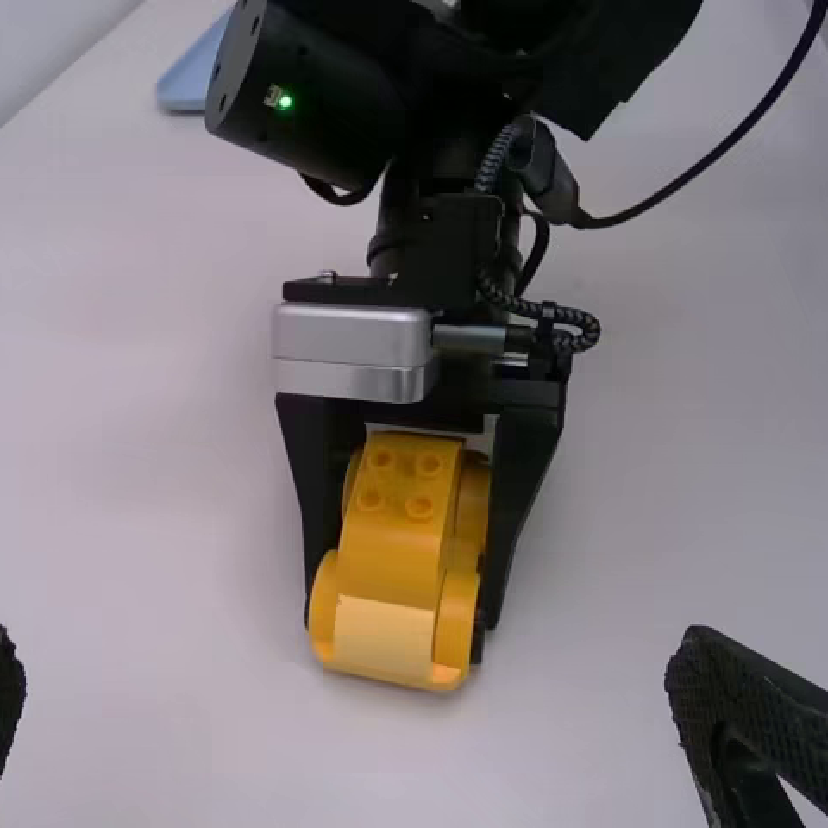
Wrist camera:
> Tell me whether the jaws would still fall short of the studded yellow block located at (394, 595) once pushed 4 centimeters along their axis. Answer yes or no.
Yes.
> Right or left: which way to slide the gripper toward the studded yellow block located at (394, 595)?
Right.
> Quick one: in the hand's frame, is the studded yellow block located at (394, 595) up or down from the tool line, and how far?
Down by 7.4 centimeters.
